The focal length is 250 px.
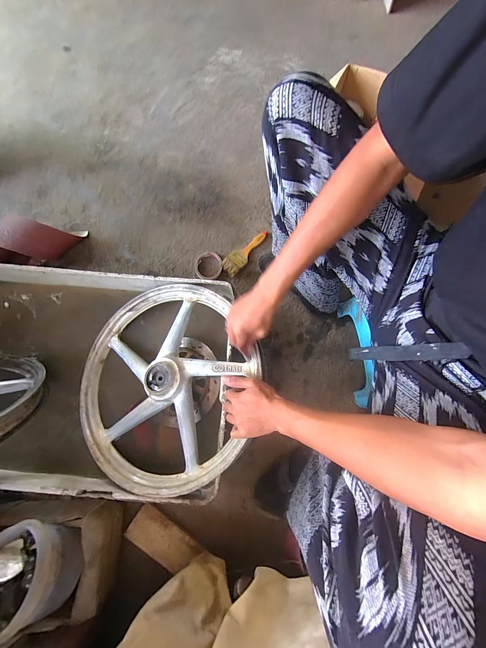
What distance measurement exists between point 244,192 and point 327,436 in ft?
2.562

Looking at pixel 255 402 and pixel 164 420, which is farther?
pixel 164 420

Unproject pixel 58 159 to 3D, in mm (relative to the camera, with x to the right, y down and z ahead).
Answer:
(-637, -568, 859)

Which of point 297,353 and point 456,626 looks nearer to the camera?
point 456,626

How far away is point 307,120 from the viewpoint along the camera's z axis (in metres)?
0.347

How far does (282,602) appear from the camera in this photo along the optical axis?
0.428 meters

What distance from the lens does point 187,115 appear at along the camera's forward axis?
35.97 inches

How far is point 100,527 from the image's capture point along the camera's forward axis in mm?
496

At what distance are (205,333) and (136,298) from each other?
0.194 m

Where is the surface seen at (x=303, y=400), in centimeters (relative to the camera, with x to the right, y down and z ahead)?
(16.2, 20.4, 66.4)

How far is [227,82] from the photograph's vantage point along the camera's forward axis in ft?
3.144

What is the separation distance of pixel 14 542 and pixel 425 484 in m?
0.707

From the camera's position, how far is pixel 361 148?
30.6cm

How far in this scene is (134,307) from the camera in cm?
63.3

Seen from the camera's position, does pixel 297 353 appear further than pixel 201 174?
No

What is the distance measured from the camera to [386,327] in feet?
1.474

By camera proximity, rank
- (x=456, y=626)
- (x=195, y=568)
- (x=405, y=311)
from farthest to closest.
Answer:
(x=195, y=568)
(x=405, y=311)
(x=456, y=626)

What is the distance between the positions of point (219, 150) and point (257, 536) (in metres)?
1.169

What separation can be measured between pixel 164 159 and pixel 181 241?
0.323 meters

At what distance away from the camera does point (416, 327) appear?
1.298 ft

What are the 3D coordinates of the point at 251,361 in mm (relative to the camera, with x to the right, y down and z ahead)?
(18, 77, 511)

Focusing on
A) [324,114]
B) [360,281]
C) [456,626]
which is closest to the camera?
[456,626]

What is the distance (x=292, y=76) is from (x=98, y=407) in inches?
28.51
